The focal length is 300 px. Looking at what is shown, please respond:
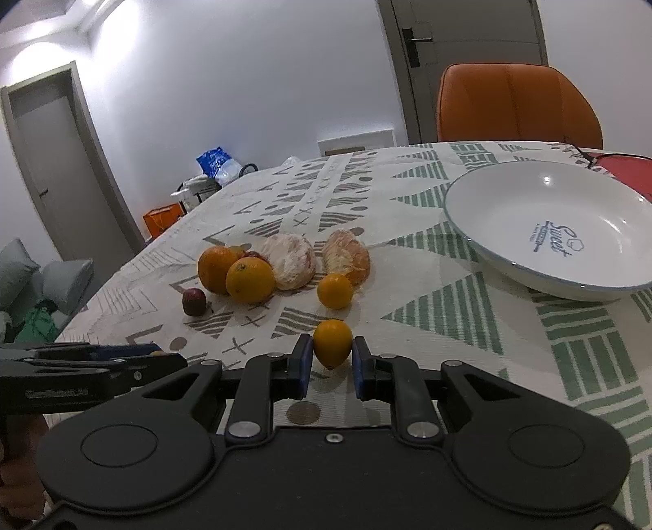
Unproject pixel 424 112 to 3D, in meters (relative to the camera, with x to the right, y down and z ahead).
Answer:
(0.508, -0.880, 1.499)

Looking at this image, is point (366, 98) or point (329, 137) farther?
point (329, 137)

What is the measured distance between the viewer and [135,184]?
2307 mm

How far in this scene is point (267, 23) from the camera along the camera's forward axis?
4.397ft

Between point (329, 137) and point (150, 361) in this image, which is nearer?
point (150, 361)

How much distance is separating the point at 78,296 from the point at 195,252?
1.355 metres

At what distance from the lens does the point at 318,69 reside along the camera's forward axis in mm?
1491

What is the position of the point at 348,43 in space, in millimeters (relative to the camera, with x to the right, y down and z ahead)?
(76, -1256, 1352)

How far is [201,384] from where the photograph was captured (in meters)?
0.074

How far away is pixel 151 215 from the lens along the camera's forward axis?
2280mm

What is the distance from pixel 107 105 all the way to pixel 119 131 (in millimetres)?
308

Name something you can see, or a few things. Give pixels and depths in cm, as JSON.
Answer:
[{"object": "kumquat", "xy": [332, 342], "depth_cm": 13.7}]

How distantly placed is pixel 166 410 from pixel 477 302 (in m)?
0.186

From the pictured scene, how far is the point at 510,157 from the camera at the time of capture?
0.373m

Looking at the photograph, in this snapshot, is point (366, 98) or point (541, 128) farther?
point (366, 98)

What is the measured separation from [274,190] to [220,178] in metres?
1.569

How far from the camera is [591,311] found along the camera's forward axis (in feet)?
0.483

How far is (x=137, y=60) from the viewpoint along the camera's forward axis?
156.6cm
